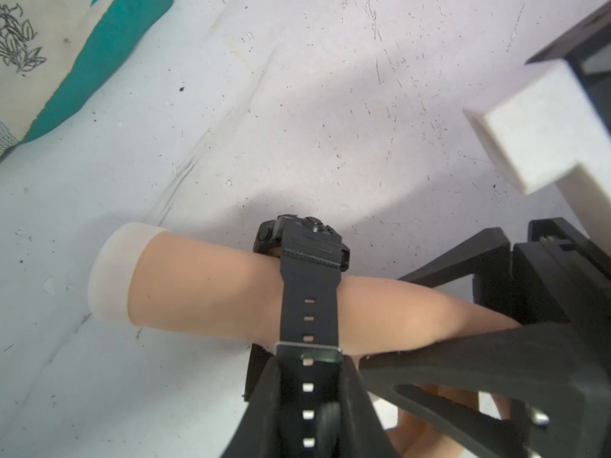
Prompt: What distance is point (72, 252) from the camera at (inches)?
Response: 6.6 in

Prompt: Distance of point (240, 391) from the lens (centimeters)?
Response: 16.5 cm

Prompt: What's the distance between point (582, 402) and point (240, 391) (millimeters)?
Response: 160 mm

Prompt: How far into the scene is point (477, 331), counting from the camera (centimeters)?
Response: 10.2 cm

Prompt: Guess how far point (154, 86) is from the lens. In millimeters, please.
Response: 186 mm

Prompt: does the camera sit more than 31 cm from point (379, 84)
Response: no

